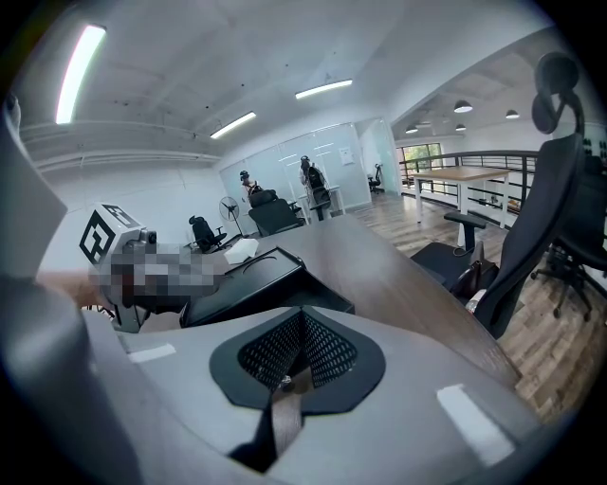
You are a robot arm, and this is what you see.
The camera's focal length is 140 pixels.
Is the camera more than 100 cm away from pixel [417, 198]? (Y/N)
Y

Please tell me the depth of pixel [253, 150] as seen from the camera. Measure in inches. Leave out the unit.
146.2

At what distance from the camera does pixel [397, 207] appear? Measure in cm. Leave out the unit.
292.6

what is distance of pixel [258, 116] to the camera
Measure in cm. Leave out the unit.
328.8

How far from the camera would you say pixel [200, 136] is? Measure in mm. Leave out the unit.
2696

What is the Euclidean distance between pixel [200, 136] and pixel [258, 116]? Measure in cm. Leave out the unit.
169.5

